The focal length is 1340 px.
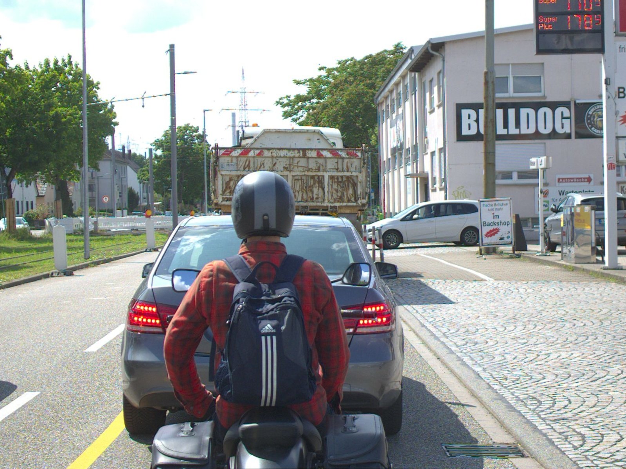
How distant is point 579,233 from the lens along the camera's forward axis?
3430 centimetres

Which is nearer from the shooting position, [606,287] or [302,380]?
[302,380]

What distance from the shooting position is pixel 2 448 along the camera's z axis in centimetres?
861

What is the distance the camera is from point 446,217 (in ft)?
152

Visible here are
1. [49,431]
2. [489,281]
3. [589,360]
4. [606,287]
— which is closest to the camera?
[49,431]

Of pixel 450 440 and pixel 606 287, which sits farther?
pixel 606 287

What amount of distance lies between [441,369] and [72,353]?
12.8 feet

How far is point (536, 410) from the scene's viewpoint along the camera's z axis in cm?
989

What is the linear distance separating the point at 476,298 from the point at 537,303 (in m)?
1.77

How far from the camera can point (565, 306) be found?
1855 centimetres

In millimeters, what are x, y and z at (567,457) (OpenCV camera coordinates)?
(1548, 1351, 8170)

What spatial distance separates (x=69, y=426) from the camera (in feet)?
30.8

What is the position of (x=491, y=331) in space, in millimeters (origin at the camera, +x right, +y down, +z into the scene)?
(2106, 1135, 15783)

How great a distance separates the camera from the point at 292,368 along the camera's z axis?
4572 mm

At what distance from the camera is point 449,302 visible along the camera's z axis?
67.5 feet

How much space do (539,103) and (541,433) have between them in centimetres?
4145

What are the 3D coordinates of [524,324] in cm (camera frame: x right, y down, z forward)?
(261, 110, 1660)

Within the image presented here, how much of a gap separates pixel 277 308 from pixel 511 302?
51.2 ft

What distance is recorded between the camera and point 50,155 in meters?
73.0

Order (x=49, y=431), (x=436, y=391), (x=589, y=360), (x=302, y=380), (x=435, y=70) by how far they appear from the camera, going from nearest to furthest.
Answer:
(x=302, y=380)
(x=49, y=431)
(x=436, y=391)
(x=589, y=360)
(x=435, y=70)

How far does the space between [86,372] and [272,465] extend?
8.23 meters

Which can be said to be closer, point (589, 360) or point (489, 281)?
point (589, 360)

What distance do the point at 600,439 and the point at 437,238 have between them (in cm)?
3778
